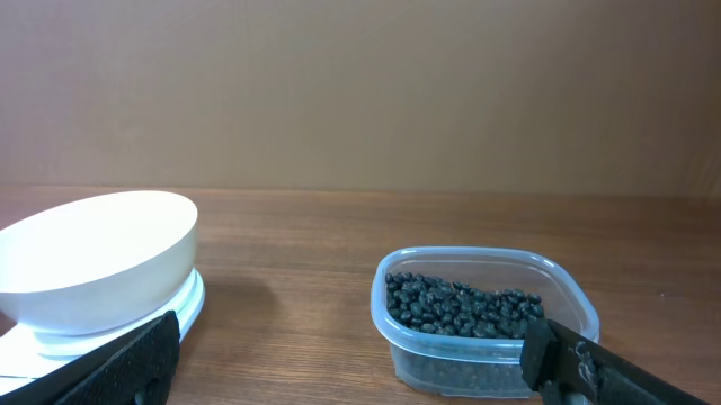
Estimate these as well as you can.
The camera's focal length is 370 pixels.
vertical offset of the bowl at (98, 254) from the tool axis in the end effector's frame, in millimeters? down: 136 mm
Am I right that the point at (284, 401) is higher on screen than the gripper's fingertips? no
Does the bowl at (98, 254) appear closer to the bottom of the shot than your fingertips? no
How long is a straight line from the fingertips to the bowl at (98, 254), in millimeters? ~390 mm
